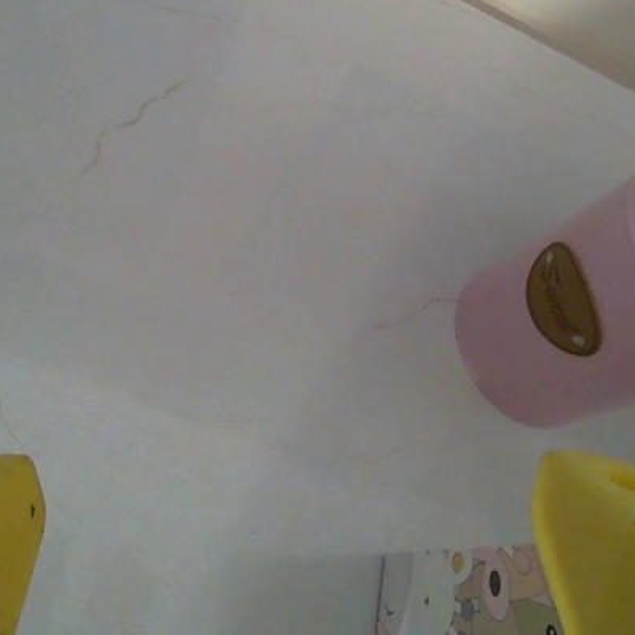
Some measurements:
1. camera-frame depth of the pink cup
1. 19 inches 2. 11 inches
2. 11 inches
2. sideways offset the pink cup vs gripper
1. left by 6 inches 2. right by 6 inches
2. right by 6 inches
